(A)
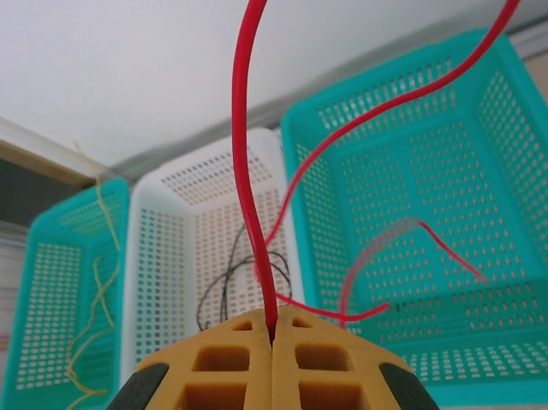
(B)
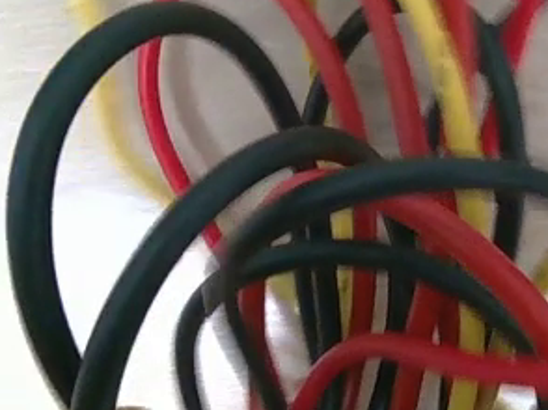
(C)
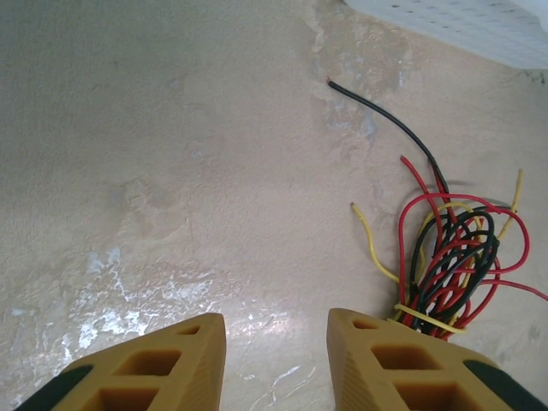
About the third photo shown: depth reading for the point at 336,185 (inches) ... 8.4
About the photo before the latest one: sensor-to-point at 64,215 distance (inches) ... 4.9
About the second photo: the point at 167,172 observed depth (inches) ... 4.5
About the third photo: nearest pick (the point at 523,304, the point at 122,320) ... point at 122,320
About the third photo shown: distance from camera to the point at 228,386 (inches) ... 7.6
